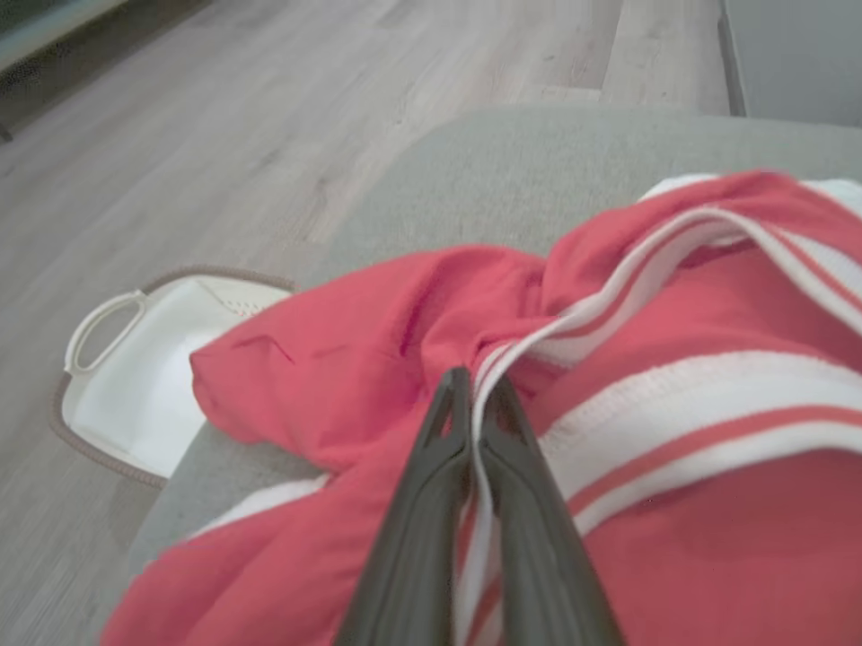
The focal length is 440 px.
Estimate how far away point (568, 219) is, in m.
0.197
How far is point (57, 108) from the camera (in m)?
1.159
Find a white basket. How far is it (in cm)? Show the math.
Pixel: (133, 376)
Edges: (88, 457), (210, 268)
Size in pixels = √((210 - 88)² + (457 - 268)²) = 225 px
True size ≈ 23.6 cm
Distance from the camera = focal length · true size / size in pixels = 440 · 23.6 / 225 = 46.2 cm
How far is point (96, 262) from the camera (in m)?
0.782
